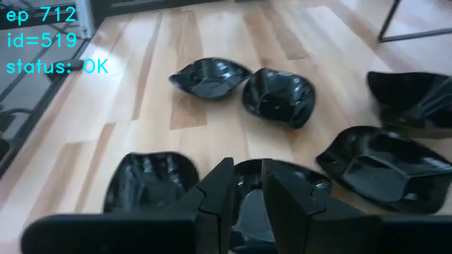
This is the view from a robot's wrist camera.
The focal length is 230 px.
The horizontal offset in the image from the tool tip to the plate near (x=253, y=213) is 1.1 centimetres to the right.
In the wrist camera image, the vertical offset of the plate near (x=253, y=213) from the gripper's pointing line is 7.7 centimetres down.
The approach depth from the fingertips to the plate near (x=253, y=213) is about 5.5 centimetres.
